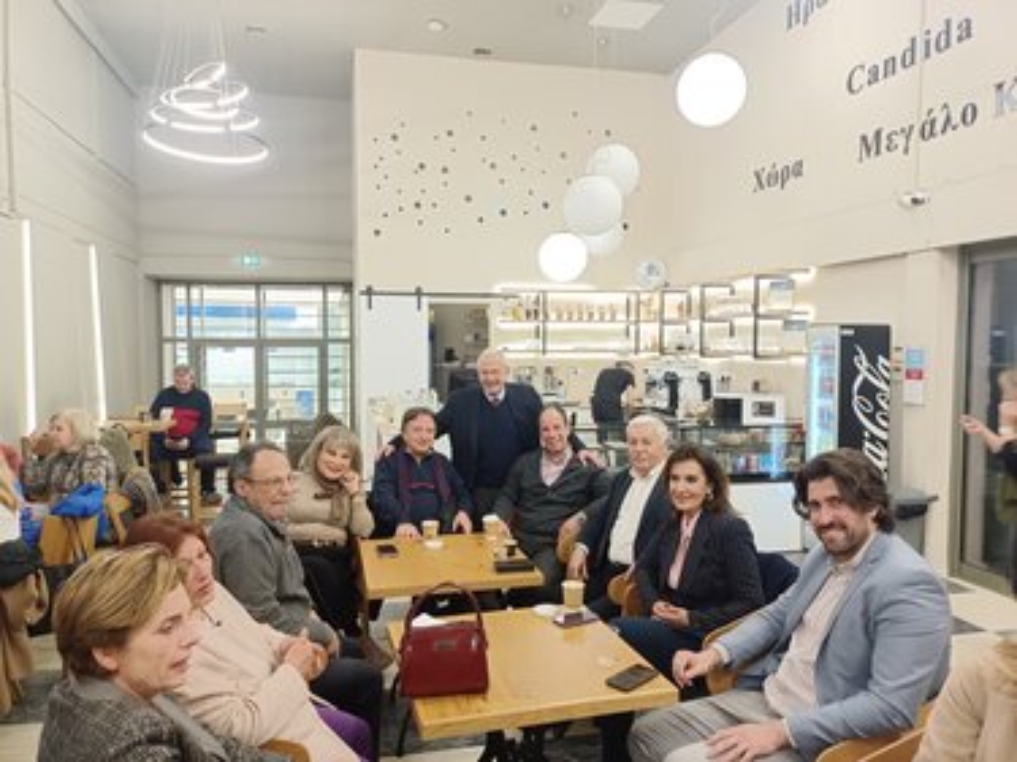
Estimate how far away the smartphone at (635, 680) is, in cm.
207.8
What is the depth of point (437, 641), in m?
1.95
